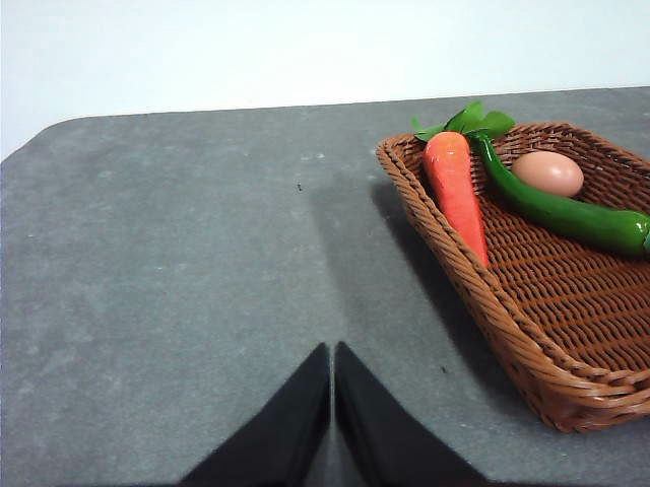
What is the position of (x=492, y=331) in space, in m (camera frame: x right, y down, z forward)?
(0.075, 0.041, 0.219)

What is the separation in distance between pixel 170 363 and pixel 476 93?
652mm

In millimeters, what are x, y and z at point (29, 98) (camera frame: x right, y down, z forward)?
(-432, -208, 661)

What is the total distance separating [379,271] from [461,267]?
0.352ft

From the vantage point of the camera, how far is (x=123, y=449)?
22.9 centimetres

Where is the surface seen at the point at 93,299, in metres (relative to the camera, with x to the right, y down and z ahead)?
(-0.169, 0.039, 0.328)

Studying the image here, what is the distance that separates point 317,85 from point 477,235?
46.9 centimetres

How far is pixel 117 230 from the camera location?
0.41m

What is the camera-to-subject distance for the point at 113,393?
25.9 centimetres

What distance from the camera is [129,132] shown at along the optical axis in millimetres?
630

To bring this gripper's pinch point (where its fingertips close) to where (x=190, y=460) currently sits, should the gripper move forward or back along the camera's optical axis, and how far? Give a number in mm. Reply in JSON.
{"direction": "forward", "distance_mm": 101}

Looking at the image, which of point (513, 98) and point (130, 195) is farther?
point (513, 98)

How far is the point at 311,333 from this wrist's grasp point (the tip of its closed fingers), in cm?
17.6

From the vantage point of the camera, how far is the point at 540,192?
37.7 centimetres

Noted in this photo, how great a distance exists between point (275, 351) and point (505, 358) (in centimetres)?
13.2

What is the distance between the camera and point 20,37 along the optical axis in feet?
2.02

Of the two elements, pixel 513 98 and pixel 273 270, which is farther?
pixel 513 98

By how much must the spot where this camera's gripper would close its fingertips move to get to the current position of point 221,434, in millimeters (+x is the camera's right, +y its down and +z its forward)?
(-57, 68, 112)

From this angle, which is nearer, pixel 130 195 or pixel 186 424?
pixel 186 424

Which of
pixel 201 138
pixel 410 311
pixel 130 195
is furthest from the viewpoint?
pixel 201 138

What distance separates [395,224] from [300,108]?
1.217 ft

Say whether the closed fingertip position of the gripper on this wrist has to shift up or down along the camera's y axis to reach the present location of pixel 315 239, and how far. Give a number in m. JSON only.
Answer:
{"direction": "up", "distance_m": 0.033}

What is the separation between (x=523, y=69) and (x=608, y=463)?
0.66 m

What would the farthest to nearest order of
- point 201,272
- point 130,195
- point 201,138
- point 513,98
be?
point 513,98, point 201,138, point 130,195, point 201,272

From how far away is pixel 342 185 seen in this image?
0.48m

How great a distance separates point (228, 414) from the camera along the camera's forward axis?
0.25 m

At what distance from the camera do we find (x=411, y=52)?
69.5cm
